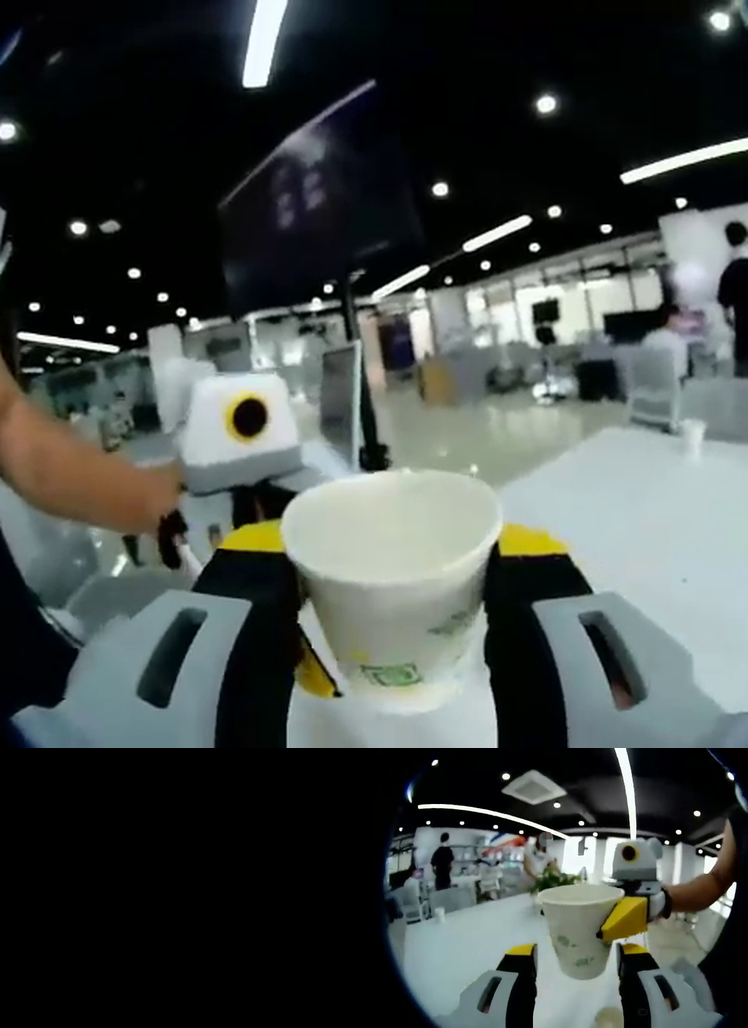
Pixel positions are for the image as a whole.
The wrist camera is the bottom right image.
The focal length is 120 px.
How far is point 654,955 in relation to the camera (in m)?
1.43

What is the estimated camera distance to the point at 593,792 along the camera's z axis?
85.92 inches

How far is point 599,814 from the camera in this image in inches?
135.37

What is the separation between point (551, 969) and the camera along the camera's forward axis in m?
0.36

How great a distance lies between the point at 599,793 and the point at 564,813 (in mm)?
1779

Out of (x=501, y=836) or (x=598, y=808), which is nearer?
(x=598, y=808)

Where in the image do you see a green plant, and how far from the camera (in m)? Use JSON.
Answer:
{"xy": [551, 878], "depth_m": 0.749}

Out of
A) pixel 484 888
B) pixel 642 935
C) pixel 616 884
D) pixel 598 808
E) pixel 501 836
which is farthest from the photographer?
pixel 501 836

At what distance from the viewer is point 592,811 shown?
325.2 cm

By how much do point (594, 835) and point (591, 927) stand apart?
5868 millimetres

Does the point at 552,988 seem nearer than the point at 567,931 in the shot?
No

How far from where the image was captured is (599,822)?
4190 millimetres

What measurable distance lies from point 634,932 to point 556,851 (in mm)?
6794

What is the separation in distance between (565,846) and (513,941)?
622.7 cm

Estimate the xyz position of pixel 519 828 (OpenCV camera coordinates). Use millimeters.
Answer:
(-2609, -3038, 5052)

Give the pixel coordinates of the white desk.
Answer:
(455, 952)

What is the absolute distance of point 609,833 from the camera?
5056mm

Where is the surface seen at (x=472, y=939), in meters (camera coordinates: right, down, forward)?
(-0.477, 0.230, 0.410)

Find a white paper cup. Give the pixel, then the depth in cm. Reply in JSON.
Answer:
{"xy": [580, 928], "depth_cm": 7.6}

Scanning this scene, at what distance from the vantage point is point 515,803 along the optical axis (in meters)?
2.72
